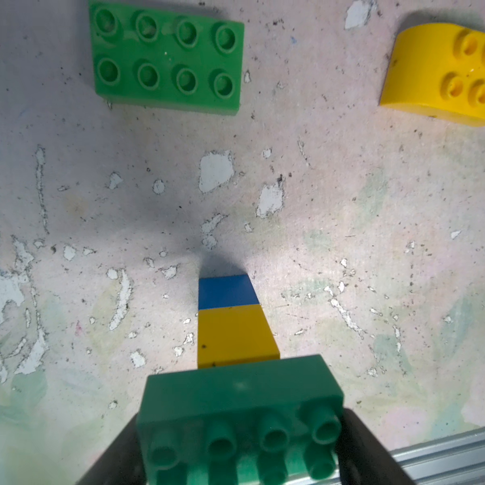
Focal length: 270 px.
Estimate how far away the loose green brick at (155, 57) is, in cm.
11.1
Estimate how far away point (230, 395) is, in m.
0.080
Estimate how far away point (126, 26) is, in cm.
11.1
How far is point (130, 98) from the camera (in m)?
0.121
